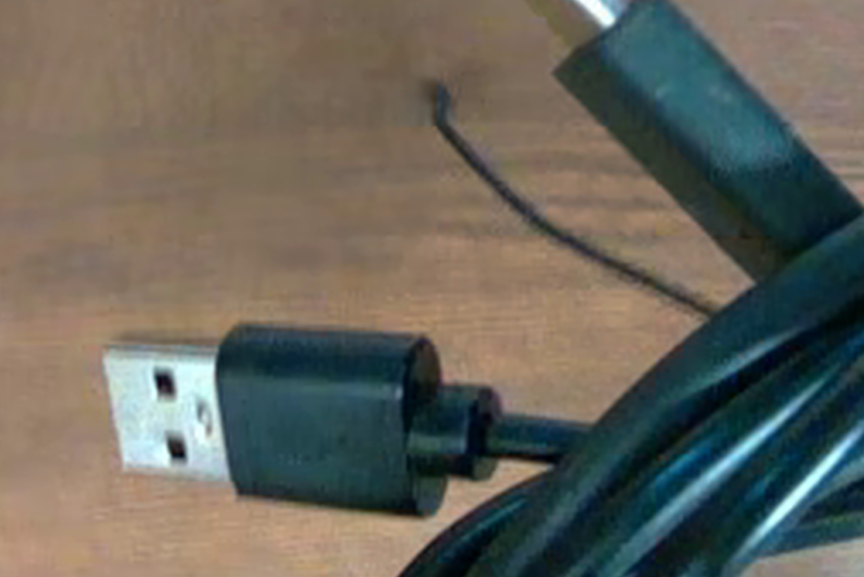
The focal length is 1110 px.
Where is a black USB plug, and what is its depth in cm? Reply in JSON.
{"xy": [312, 418], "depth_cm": 10.0}
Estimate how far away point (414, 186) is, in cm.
33.1
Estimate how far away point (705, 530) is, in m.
0.079
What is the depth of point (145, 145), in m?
0.317
